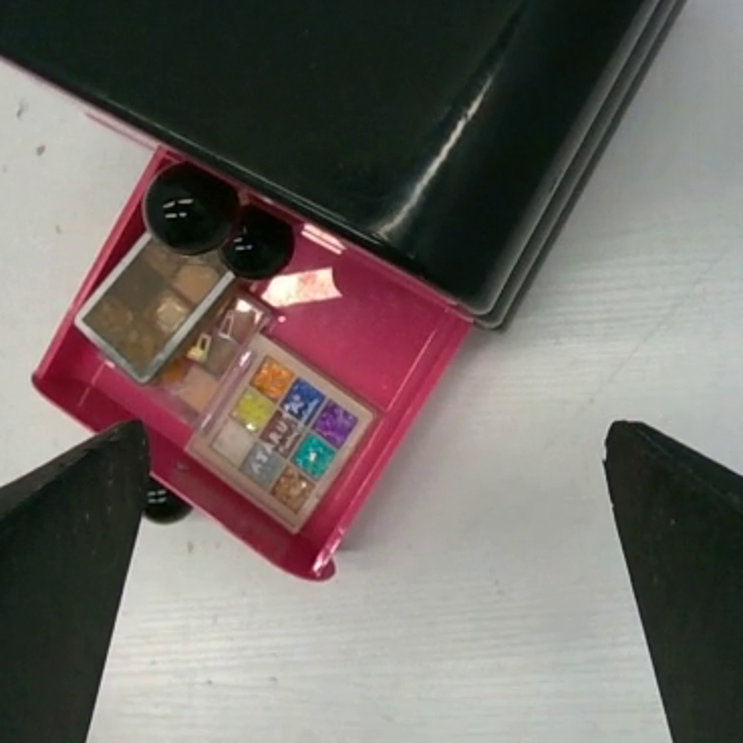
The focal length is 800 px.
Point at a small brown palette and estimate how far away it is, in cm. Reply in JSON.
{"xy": [160, 294], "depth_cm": 38.1}
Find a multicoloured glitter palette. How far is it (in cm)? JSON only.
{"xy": [280, 433], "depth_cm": 38.3}
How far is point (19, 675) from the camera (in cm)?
9.7
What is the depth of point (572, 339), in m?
0.375
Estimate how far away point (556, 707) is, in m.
0.363
